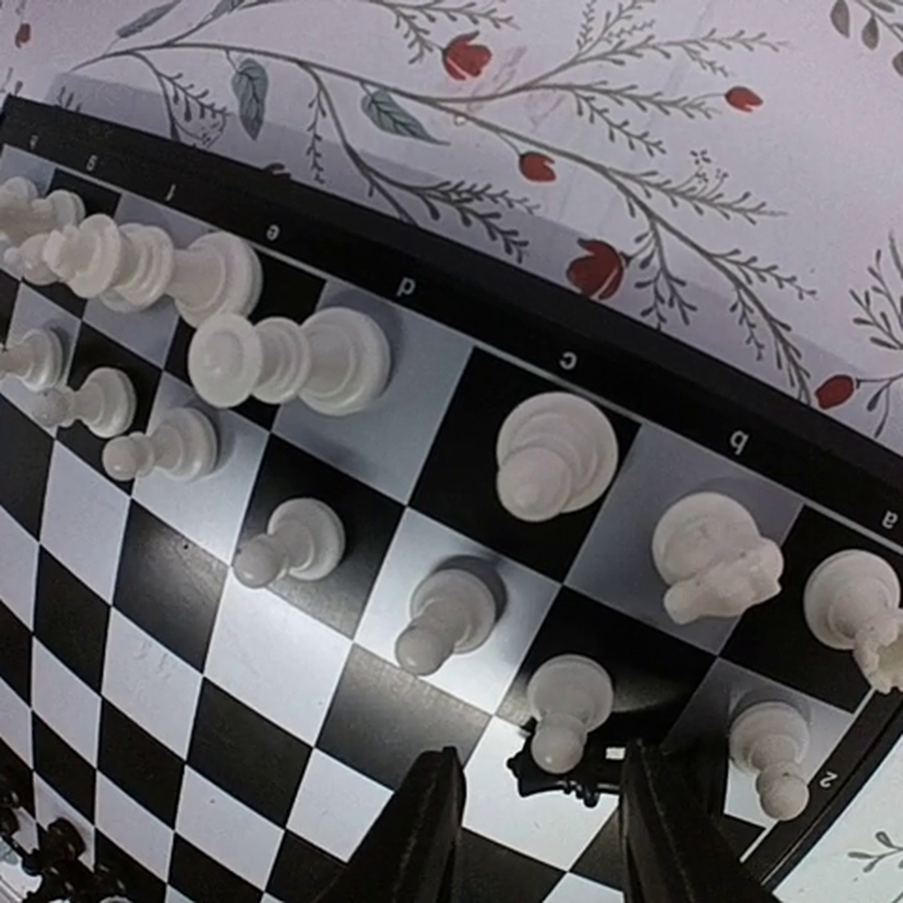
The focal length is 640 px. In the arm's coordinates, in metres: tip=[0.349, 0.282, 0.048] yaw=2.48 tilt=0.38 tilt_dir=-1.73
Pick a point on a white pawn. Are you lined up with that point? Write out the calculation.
White pawn: at (303, 544)
Where the gripper would land: (538, 776)
Error right in the image ≈ -0.045 m
Error up in the image ≈ 0.033 m
Image right, in the arm's axes = (cos(yaw), sin(yaw)) = (cos(2.48), sin(2.48)) = (-0.789, 0.614)
Image up, in the arm's axes = (-sin(yaw), cos(yaw)) = (-0.614, -0.789)
Move = error right × image right + error up × image up = -0.045 × (-0.789, 0.614) + 0.033 × (-0.614, -0.789) = (0.015, -0.054) m
New position = tip + move = (0.349, 0.282) + (0.015, -0.054) = (0.364, 0.228) m
Distance to move = √(0.015² + (-0.054)²) = 0.056 m
Lined up (within 0.02 m)? 0.056 ≥ 0.02, so no
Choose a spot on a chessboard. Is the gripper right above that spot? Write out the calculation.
Chessboard: at (219, 728)
Where the gripper would land: (538, 776)
Error right in the image ≈ -0.082 m
Error up in the image ≈ -0.018 m, after correcting for the viewing angle (in raw pixels, the point is above the landing spot)
Image right, in the arm's axes = (cos(yaw), sin(yaw)) = (cos(2.48), sin(2.48)) = (-0.789, 0.614)
Image up, in the arm's axes = (-sin(yaw), cos(yaw)) = (-0.614, -0.789)
Move = error right × image right + error up × image up = -0.082 × (-0.789, 0.614) + (-0.018) × (-0.614, -0.789) = (0.076, -0.036) m
New position = tip + move = (0.349, 0.282) + (0.076, -0.036) = (0.425, 0.246) m
Distance to move = √(0.076² + (-0.036)²) = 0.084 m
Lined up (within 0.02 m)? 0.084 ≥ 0.02, so no
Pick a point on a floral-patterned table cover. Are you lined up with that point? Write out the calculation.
Floral-patterned table cover: at (858, 198)
Where the gripper would land: (538, 776)
Error right in the image ≈ 0.060 m
Error up in the image ≈ 0.097 m
Image right, in the arm's axes = (cos(yaw), sin(yaw)) = (cos(2.48), sin(2.48)) = (-0.789, 0.614)
Image up, in the arm's axes = (-sin(yaw), cos(yaw)) = (-0.614, -0.789)
Move = error right × image right + error up × image up = 0.060 × (-0.789, 0.614) + 0.097 × (-0.614, -0.789) = (-0.107, -0.040) m
New position = tip + move = (0.349, 0.282) + (-0.107, -0.040) = (0.242, 0.242) m
Distance to move = √((-0.107)² + (-0.040)²) = 0.114 m
Lined up (within 0.02 m)? 0.114 ≥ 0.02, so no
